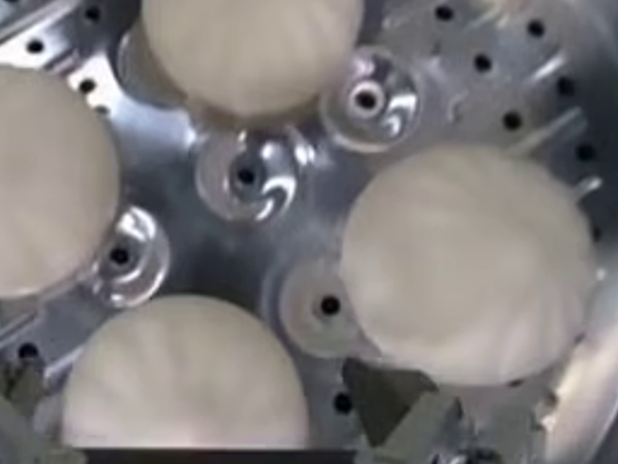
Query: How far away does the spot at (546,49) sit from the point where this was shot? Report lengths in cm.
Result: 29.6
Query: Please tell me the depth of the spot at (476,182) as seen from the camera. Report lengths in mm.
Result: 243
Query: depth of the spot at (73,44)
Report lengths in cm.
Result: 27.4
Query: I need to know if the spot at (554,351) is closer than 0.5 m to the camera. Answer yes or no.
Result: Yes
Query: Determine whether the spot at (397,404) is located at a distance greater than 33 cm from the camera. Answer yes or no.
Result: No
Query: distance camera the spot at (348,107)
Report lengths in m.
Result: 0.285
